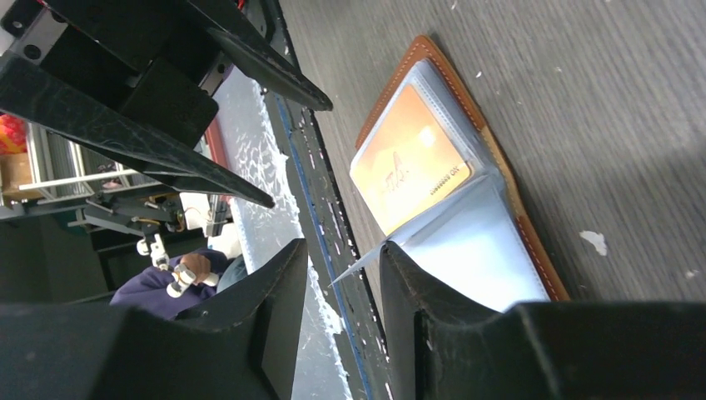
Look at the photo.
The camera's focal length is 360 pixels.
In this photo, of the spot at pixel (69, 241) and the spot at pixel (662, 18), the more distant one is the spot at pixel (69, 241).
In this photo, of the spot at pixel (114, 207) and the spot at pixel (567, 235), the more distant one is the spot at pixel (114, 207).
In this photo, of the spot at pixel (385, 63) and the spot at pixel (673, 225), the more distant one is the spot at pixel (385, 63).
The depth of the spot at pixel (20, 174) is 287.2 cm.
